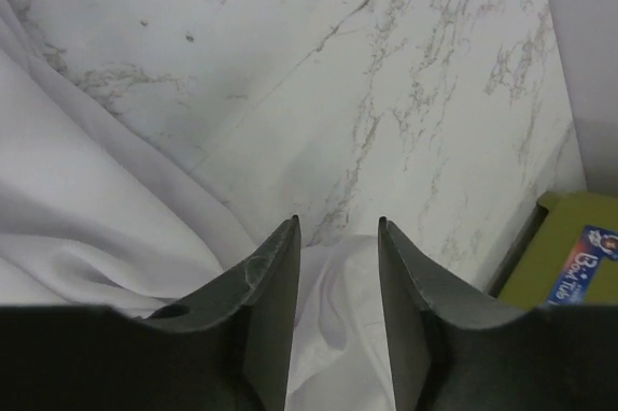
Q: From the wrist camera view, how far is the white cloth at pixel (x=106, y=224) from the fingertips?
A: 0.108 metres.
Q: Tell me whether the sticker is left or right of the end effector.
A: Right.
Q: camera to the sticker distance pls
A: 0.431 metres.
